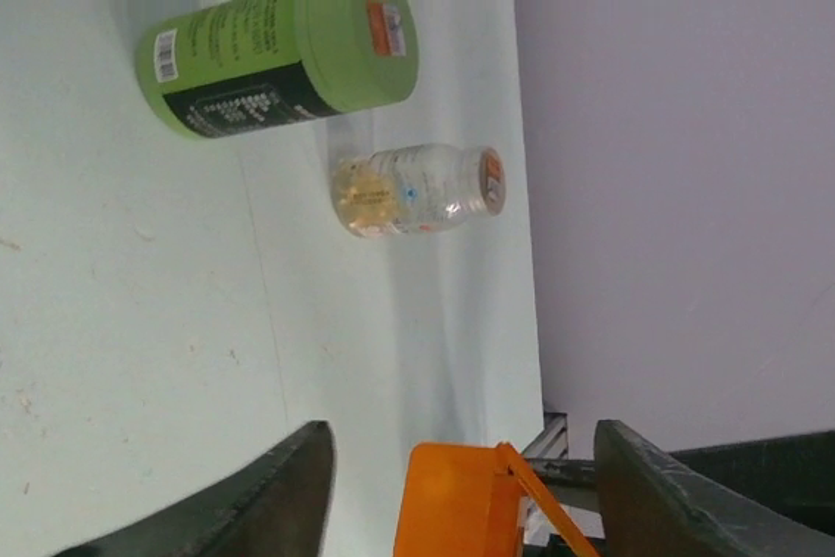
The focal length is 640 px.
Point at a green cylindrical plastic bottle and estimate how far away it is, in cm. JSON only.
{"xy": [255, 65], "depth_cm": 23.6}
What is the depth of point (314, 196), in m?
0.365
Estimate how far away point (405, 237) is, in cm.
45.9
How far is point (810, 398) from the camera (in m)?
0.696
